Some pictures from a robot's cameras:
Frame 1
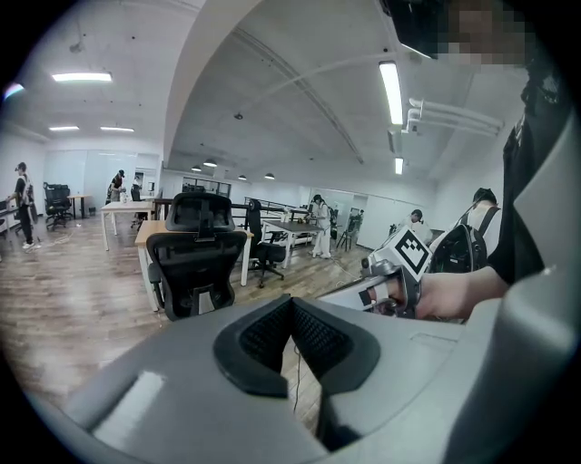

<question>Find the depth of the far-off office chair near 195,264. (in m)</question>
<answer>0.64 meters</answer>
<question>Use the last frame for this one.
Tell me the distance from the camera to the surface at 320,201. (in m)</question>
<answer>3.04 meters</answer>
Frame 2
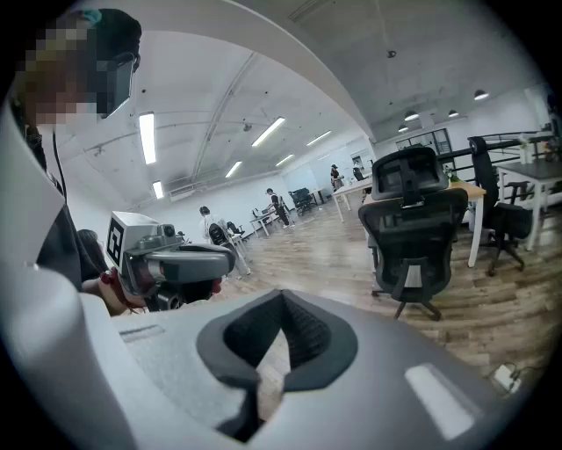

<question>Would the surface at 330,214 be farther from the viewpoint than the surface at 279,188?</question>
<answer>Nope</answer>
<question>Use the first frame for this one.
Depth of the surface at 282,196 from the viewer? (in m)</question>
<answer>6.17 meters</answer>
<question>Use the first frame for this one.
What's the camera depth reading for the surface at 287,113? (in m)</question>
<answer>2.94 meters</answer>
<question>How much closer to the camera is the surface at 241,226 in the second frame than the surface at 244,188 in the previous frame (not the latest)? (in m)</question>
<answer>1.00 meters</answer>
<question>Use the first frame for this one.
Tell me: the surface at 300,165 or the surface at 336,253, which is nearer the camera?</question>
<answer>The surface at 336,253</answer>
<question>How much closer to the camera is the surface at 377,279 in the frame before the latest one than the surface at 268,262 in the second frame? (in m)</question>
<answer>2.80 meters</answer>
